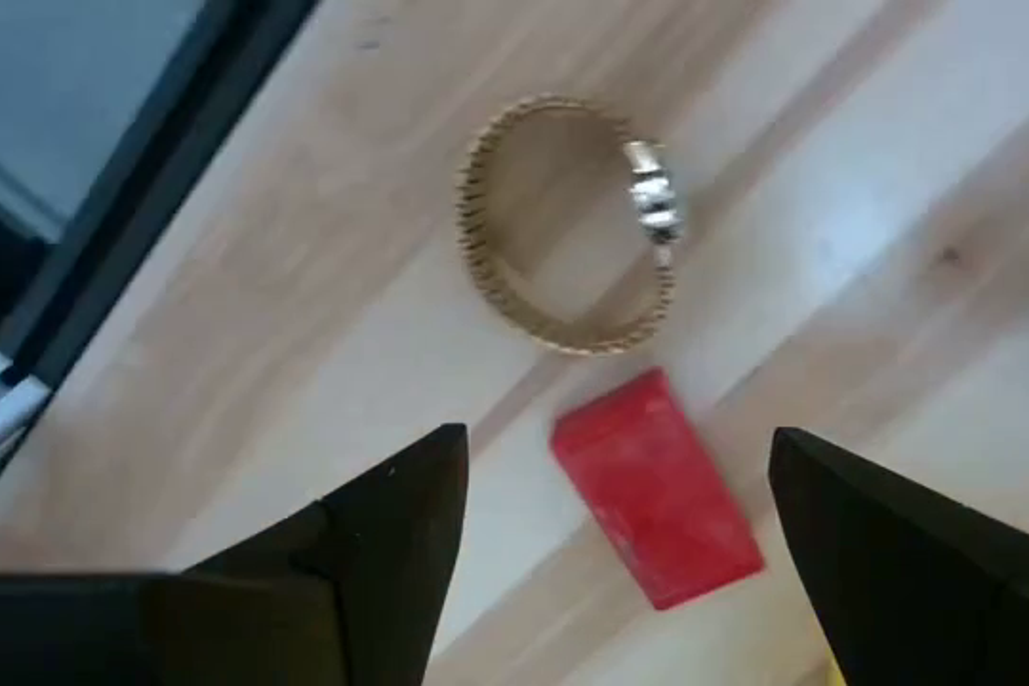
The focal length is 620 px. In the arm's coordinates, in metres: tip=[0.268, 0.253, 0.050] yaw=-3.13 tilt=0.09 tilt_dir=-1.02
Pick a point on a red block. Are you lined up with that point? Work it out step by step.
Red block: pixel (627, 448)
Going straight down, the gripper lands at: (613, 362)
Offset right in the picture: about 0.005 m
Offset up in the picture: about -0.024 m
Picture right, in the arm's axes = (cos(yaw), sin(yaw)) = (cos(-3.13), sin(-3.13)) = (-1.000, -0.012)
Picture up, in the arm's axes = (-sin(yaw), cos(yaw)) = (0.012, -1.000)
Move = offset right * picture right + offset up * picture up = 0.005 * (-1.000, -0.012) + (-0.024) * (0.012, -1.000) = (-0.005, 0.024) m
Target = tip + move = (0.268, 0.253) + (-0.005, 0.024) = (0.263, 0.277) m
Distance to move = sqrt((-0.005)^2 + 0.024^2) = 0.025 m
Lined up (within 0.02 m)? 0.025 >= 0.02, so no
